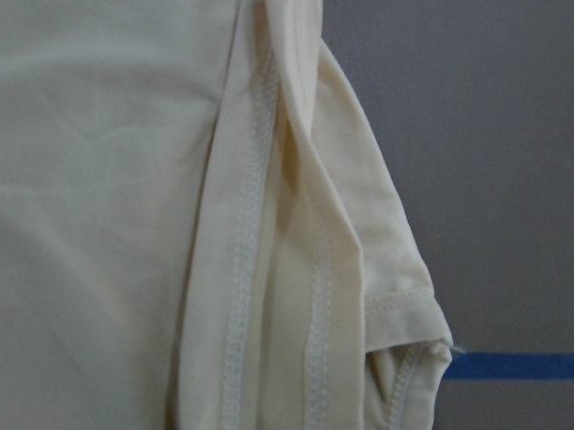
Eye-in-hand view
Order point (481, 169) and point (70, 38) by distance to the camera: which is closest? Point (70, 38).
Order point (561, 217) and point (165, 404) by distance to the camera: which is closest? Point (165, 404).
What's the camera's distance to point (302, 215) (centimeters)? 17.0 cm.
